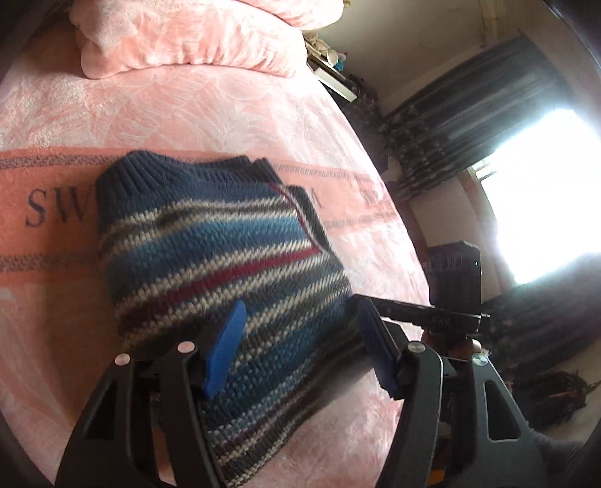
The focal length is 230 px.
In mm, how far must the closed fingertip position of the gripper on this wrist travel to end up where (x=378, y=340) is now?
55

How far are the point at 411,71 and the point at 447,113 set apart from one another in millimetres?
606

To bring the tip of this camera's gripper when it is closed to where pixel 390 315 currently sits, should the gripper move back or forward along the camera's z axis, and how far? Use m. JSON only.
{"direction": "forward", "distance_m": 0.083}

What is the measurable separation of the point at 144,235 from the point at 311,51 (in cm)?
156.0

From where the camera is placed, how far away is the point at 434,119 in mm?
1783

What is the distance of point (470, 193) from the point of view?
1714 millimetres

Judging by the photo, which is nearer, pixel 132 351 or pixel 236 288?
pixel 132 351

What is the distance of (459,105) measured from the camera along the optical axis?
1.561 metres

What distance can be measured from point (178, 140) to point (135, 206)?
0.162 meters

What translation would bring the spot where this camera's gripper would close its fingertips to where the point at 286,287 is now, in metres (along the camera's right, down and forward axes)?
(-0.011, -0.003, 0.045)

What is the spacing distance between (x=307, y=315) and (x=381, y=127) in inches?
99.48

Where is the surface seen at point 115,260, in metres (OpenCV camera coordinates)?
(-0.110, 0.009, 0.104)

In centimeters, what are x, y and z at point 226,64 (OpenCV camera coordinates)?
(-15.2, -37.0, 34.0)

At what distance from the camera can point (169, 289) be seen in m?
0.113

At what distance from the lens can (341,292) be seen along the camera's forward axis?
0.720 ft

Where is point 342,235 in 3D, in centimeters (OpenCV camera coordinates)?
(7.1, -1.8, 39.5)

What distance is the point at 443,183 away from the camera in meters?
1.871

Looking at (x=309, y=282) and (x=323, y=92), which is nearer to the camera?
(x=309, y=282)

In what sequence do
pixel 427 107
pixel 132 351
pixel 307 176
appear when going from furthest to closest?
1. pixel 427 107
2. pixel 307 176
3. pixel 132 351

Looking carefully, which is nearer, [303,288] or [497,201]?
[303,288]

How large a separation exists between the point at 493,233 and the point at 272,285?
7.625ft

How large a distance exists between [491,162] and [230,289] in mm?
2540

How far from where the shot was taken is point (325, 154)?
0.483 m

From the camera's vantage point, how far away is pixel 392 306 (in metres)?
0.212

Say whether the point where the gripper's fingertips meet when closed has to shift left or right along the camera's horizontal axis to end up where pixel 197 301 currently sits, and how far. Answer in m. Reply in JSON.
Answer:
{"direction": "left", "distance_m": 0.060}

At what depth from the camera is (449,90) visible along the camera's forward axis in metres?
1.577

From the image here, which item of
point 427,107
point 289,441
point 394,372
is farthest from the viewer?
point 427,107
